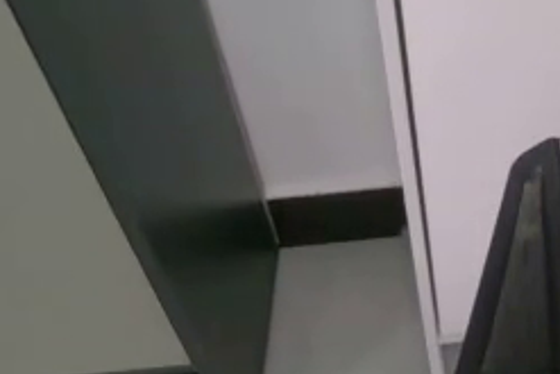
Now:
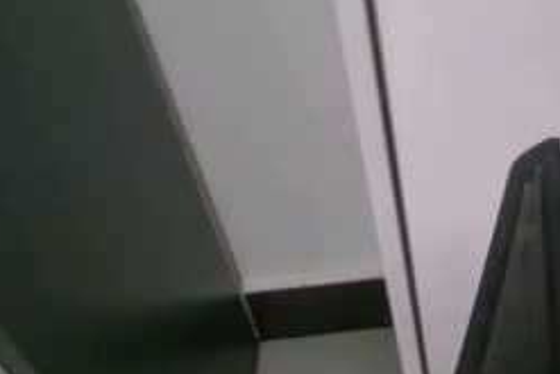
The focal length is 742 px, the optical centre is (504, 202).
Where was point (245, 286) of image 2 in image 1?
[268, 193]
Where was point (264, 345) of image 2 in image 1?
[283, 251]
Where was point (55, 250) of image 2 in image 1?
[127, 104]
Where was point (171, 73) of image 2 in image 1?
out of view
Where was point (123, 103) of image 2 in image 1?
[172, 9]
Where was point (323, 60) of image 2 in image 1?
out of view
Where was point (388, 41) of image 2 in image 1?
out of view
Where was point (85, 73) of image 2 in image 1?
out of view
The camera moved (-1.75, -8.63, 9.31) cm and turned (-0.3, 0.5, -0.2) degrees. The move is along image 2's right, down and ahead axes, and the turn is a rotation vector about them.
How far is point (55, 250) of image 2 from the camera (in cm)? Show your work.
Same point in image 1: (127, 104)
Lens distortion: small
Without the rotation = (127, 104) rotated by (0.3, -0.5, 0.2) degrees = (119, 98)
Shift in y = 98 - 250 = -152 px
Pixels from centre = 98 - 202 = -104 px
Depth = (focal length * move down - pixels from centre * move ahead) / shift = (742 * (-8.63) - (-104) * 9.31) / (-152) = (-6403.46 - (-968.24)) / (-152) = -5435.22 / (-152) = 35.8 cm
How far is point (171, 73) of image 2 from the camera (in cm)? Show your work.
Same point in image 1: out of view, so can't triangulate
Depth: about 51.7 cm
